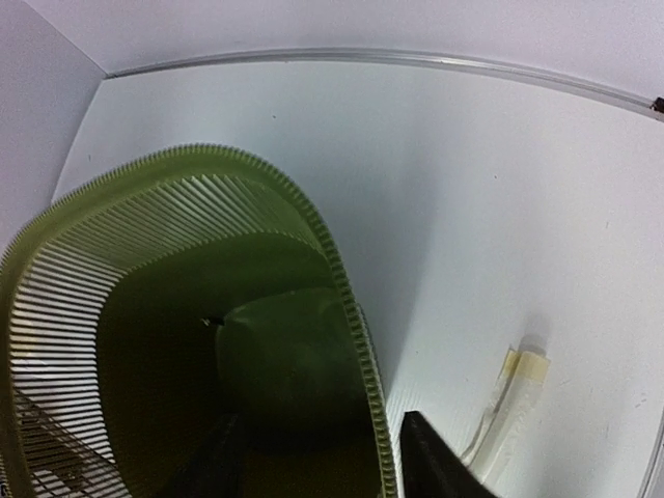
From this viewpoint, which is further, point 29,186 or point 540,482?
point 29,186

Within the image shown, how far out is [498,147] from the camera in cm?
41.4

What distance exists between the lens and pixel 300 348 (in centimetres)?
39.0

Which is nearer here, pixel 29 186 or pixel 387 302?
pixel 387 302

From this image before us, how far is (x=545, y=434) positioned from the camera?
0.324 m

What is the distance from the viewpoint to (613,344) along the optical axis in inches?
12.85

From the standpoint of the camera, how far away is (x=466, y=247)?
397 mm

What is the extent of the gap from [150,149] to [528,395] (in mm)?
648

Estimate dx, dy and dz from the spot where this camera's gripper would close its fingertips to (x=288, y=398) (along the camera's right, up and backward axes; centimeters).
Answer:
(-4.0, -12.0, -29.3)

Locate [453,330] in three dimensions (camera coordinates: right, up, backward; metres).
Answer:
(0.146, -0.091, -0.379)

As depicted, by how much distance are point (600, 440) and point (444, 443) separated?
429 mm

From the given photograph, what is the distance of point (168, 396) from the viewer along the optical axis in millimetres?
307

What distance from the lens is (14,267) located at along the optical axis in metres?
0.180

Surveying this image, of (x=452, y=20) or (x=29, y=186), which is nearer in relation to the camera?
(x=452, y=20)

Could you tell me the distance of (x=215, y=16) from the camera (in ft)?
1.563

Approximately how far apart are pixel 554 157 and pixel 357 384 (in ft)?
1.252

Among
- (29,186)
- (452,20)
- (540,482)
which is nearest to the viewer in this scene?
(540,482)

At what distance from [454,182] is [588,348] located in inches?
10.50

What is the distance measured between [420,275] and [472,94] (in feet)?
0.875

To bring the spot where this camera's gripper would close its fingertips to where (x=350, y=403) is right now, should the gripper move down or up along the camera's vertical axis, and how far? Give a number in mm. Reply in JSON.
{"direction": "down", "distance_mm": 121}

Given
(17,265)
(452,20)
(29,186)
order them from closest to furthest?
1. (17,265)
2. (452,20)
3. (29,186)

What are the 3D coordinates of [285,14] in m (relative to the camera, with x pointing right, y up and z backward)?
(-0.059, 0.359, -0.461)

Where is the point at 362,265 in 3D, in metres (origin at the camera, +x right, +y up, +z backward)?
(0.045, -0.018, -0.420)

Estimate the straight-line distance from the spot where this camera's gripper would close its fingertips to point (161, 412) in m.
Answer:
0.271

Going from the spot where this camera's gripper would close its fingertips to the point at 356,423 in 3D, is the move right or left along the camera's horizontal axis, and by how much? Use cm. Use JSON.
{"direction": "right", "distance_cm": 3.6}

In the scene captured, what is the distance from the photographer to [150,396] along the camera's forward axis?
0.289 meters

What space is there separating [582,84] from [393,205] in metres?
0.381
